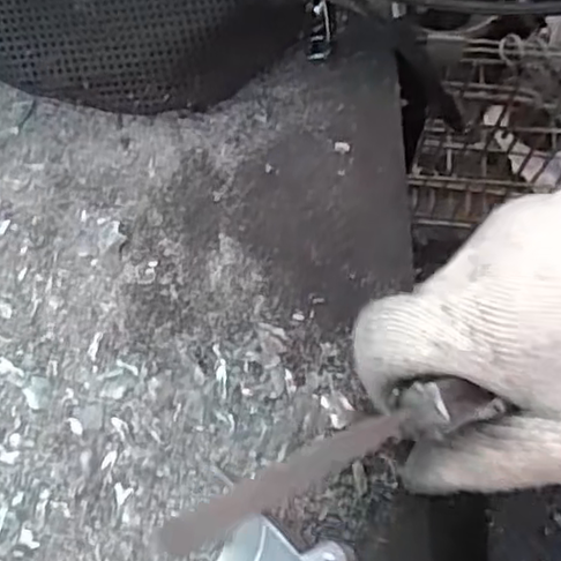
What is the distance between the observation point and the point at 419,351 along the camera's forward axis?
0.265m

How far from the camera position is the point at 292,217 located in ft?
1.137

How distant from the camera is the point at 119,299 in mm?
324

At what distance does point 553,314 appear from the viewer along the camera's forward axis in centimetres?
24.9

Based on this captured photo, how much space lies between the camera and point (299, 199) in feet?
1.149

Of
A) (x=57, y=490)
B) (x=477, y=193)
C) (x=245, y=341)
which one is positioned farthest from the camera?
(x=477, y=193)

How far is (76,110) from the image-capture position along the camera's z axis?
0.359 metres

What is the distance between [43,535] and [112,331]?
3.30 inches

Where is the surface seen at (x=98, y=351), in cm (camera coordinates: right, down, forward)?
(-7.6, 3.0, 31.4)

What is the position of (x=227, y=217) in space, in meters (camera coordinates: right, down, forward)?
(-0.024, -0.029, 0.344)

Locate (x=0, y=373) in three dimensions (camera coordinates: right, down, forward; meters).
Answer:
(-0.116, 0.039, 0.307)

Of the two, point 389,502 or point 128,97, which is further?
point 128,97

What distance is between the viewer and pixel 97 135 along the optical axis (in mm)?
356

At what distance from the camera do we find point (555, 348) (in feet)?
0.813

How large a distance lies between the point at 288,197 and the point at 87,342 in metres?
0.112

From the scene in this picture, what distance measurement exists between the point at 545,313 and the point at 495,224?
4.7 centimetres

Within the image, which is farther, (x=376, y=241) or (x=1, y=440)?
(x=376, y=241)

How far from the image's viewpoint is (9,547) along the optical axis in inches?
11.10

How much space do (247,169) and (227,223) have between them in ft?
0.099

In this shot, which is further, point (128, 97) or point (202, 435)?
point (128, 97)

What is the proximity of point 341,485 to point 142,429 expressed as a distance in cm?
8.0

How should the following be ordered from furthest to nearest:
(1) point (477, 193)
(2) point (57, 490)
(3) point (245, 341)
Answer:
(1) point (477, 193) > (3) point (245, 341) > (2) point (57, 490)

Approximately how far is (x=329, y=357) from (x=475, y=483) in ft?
0.243
